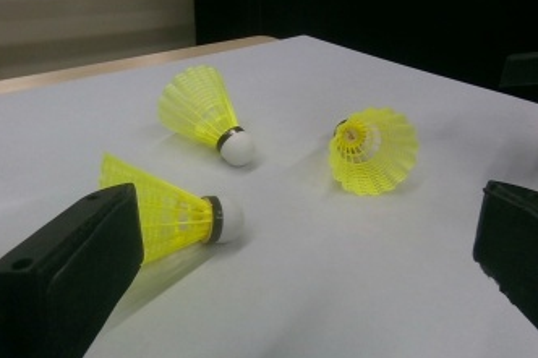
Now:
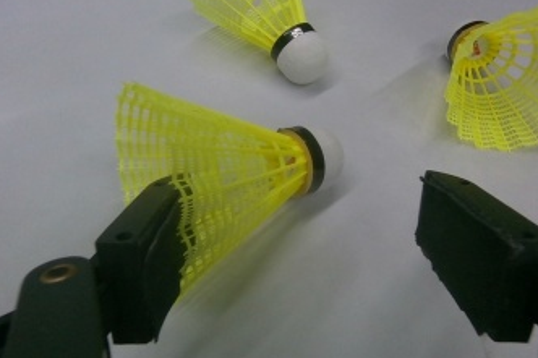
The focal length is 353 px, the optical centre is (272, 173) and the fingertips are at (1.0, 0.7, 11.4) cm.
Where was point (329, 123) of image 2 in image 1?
[257, 189]
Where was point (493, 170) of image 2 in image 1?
[368, 207]
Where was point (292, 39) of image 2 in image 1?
[229, 137]
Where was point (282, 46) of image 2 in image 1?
[223, 141]
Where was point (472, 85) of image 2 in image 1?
[351, 157]
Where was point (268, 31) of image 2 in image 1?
[213, 133]
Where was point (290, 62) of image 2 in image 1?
[229, 151]
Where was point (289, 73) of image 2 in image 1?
[229, 159]
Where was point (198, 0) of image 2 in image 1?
[163, 116]
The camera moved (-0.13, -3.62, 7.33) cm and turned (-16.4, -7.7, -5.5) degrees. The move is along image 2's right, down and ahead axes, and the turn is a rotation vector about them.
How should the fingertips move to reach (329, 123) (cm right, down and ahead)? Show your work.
Match in image 1: (257, 189)
Lens distortion: small
Corrected for the turn = (257, 189) rotated by (16.4, 7.7, 5.5) degrees = (309, 87)
Disparity in y = 87 - 123 = -36 px
Pixels from centre = 87 - 173 = -86 px
Depth = (focal length * move down - pixels from centre * move ahead) / disparity = (353 * (-3.62) - (-86) * 7.33) / (-36) = (-1277.86 - (-630.38)) / (-36) = -647.48 / (-36) = 18.0 cm
Right of the camera = (x - centre x) * depth / focal length = (329 - 272) * 18.0 / 353 = 2.9 cm
Down from the camera = (y - centre y) * depth / focal length = (123 - 173) * 18.0 / 353 = -2.5 cm
From the fingertips = (right, down, depth) - fingertips = (2.9, -2.5, 18.0) - (1.0, 0.7, 11.4) = (1.9, -3.2, 6.6) cm
Between the fingers? no
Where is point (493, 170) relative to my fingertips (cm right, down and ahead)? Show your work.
Match in image 1: (368, 207)
Lens distortion: small
Corrected for the turn = (368, 207) rotated by (16.4, 7.7, 5.5) degrees = (424, 116)
Disparity in x = 424 - 493 = -69 px
Pixels from centre = 424 - 272 = 152 px
Depth = (focal length * move right - pixels from centre * move ahead) / disparity = (353 * (-0.13) - 152 * 7.33) / (-69) = (-45.89 - 1114.16) / (-69) = -1160.05 / (-69) = 16.8 cm
Right of the camera = (x - centre x) * depth / focal length = (493 - 272) * 16.8 / 353 = 10.5 cm
Down from the camera = (y - centre y) * depth / focal length = (170 - 173) * 16.8 / 353 = -0.1 cm
From the fingertips = (right, down, depth) - fingertips = (10.5, -0.1, 16.8) - (1.0, 0.7, 11.4) = (9.5, -0.8, 5.4) cm
Between the fingers? no
